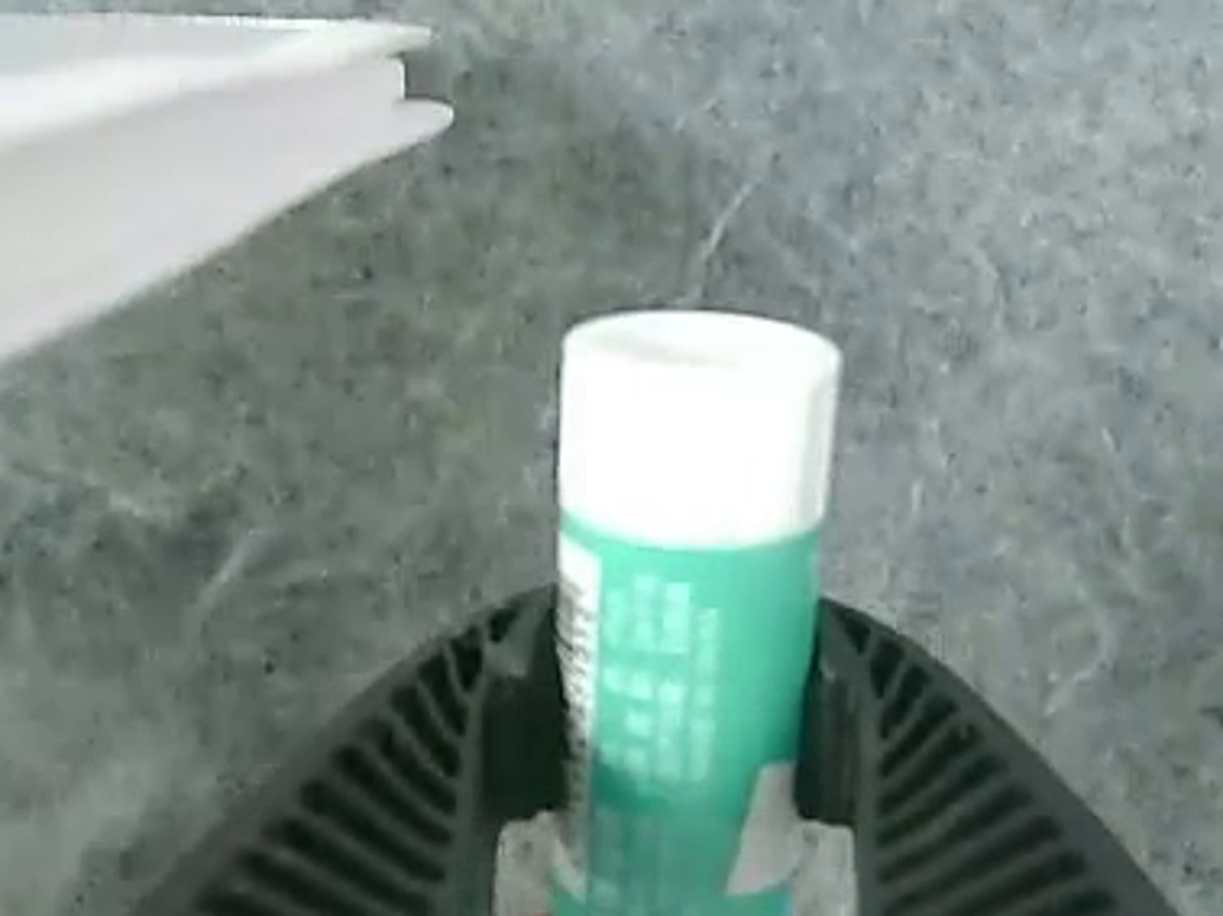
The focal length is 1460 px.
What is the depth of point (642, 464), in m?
0.115
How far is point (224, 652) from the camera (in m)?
0.252
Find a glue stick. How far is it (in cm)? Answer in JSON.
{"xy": [694, 415], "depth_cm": 11.3}
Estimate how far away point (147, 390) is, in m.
0.264
